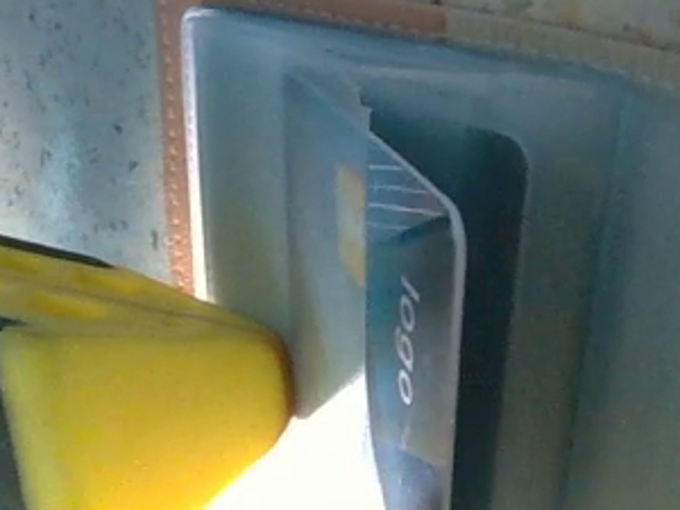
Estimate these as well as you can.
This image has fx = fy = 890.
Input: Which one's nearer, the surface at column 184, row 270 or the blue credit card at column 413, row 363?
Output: That's the blue credit card at column 413, row 363.
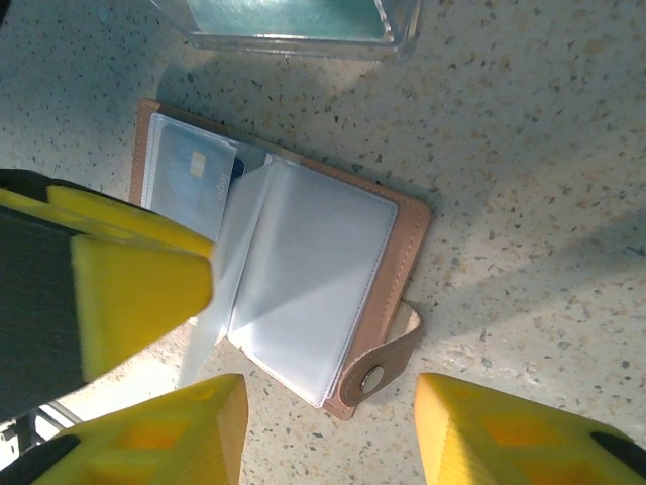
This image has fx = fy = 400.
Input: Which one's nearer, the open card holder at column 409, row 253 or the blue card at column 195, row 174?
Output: That's the open card holder.
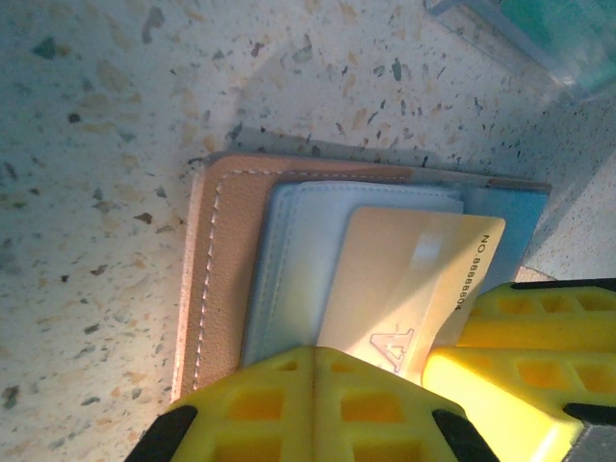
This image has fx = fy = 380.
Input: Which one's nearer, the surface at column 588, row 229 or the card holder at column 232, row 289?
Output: That's the card holder at column 232, row 289.
